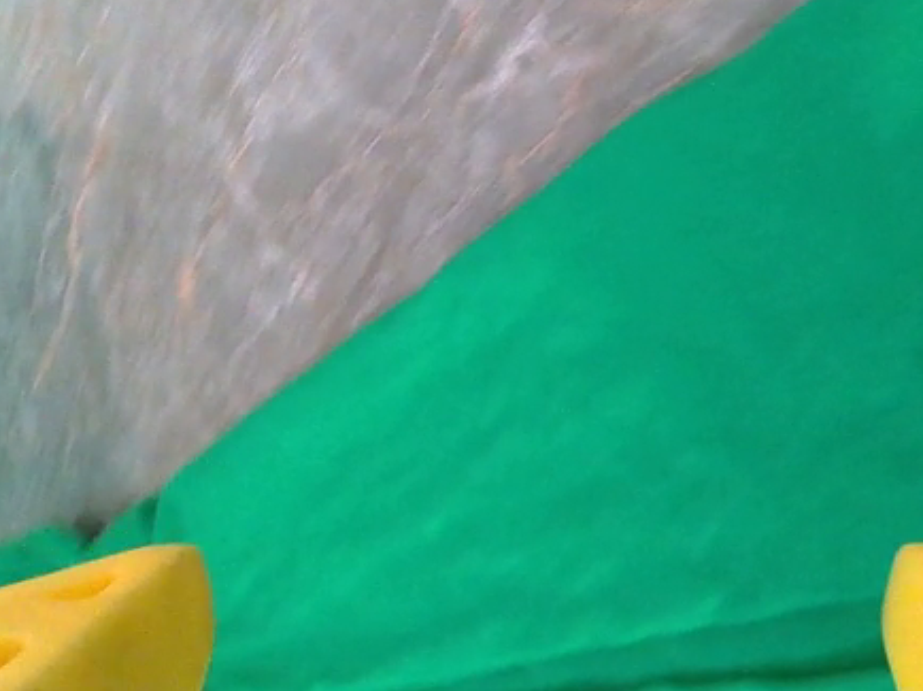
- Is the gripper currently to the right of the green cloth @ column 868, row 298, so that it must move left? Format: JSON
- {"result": false}
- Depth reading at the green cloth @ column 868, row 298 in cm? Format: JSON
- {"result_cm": 18}
